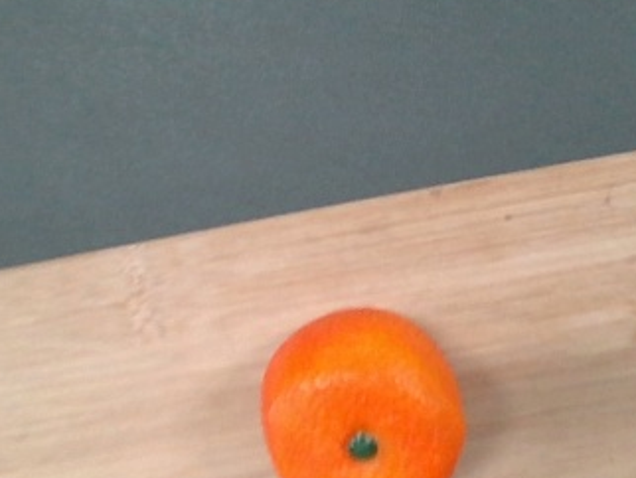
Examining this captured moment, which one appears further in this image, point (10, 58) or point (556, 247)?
point (10, 58)

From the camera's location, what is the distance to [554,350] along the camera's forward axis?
0.893ft

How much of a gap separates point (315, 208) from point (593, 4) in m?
0.124

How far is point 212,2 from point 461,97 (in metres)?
0.096

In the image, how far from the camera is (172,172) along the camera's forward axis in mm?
292

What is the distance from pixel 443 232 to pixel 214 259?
8.3 cm

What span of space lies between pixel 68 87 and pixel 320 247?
0.110m

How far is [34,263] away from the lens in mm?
296

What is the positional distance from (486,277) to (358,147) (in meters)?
0.067

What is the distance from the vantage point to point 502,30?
0.282m

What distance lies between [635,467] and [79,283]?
0.216 meters

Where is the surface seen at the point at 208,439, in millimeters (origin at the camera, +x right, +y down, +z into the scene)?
(-41, 75, 282)

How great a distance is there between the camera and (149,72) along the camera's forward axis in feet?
0.951

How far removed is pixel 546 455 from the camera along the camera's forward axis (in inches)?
10.83

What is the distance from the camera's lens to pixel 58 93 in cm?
29.2

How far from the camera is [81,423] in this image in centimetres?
28.4

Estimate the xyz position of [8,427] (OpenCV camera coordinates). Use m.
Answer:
(-0.116, 0.071, 0.286)

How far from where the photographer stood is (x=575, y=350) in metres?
0.272

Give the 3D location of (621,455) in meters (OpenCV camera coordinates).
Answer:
(0.113, 0.080, 0.273)

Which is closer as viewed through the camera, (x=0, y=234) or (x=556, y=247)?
(x=556, y=247)
